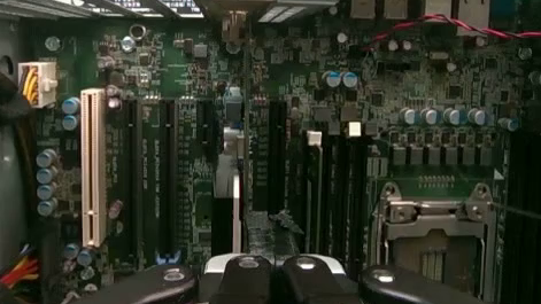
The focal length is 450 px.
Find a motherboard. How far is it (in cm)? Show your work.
Pixel: (348, 121)
Edge pixels: (37, 142), (509, 140)
Span in the image = √((509 − 37)² + (142 − 140)²) = 472 px
True span ≈ 27.3 cm
Depth = focal length × true span / span in the image = 450 × 27.3 / 472 = 26.0 cm
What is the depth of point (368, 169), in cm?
26.2
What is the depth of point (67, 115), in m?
0.250
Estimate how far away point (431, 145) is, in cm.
26.3
